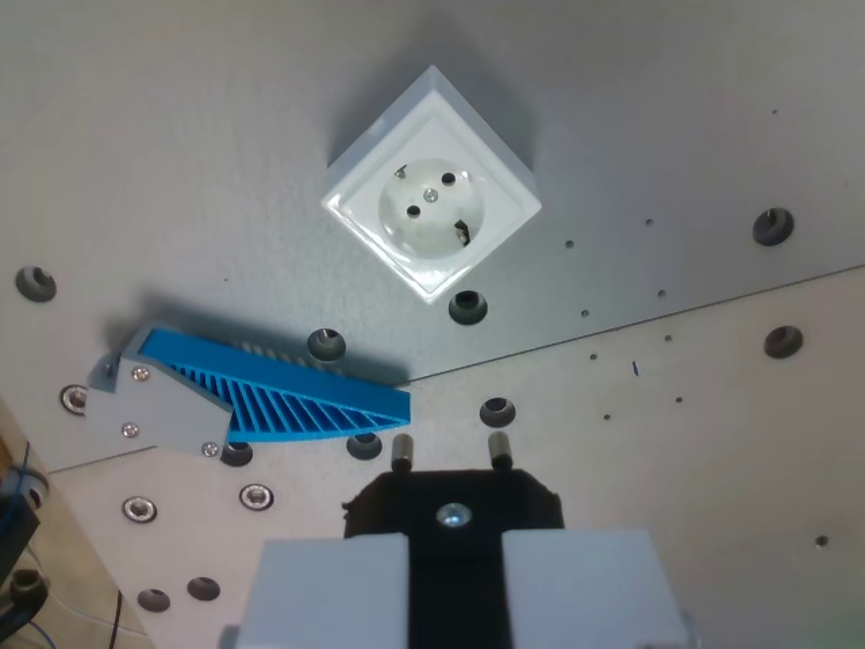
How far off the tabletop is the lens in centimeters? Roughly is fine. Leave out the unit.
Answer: 34
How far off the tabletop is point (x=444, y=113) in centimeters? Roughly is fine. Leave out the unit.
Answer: 5
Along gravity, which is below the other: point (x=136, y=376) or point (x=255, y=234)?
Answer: point (x=255, y=234)
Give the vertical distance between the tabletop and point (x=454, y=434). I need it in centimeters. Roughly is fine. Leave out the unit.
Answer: 0
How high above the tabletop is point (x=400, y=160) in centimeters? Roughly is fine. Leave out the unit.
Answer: 5
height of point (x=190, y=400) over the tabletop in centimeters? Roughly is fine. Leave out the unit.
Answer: 4
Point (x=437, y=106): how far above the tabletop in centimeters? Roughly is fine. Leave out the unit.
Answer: 5
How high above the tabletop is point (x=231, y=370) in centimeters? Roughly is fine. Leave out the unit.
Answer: 3
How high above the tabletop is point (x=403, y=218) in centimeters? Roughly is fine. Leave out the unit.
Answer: 4
